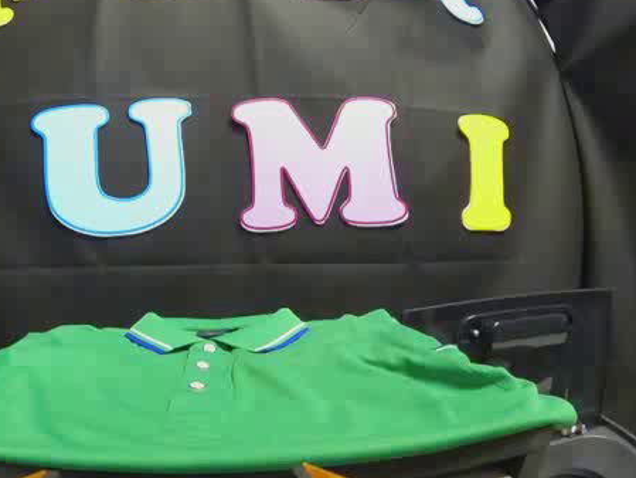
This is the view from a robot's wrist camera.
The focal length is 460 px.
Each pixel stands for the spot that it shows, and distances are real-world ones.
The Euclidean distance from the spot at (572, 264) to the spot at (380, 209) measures 59.8 cm.
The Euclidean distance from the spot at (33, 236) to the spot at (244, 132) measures 48.1 cm.
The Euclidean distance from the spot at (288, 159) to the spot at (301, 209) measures 11.7 cm.
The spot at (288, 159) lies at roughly 93.1 cm from the camera.
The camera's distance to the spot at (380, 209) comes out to 97.7 cm.
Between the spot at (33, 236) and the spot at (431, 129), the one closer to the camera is the spot at (33, 236).
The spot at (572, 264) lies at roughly 111.5 cm from the camera.
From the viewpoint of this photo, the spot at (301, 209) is 93.7 cm away.
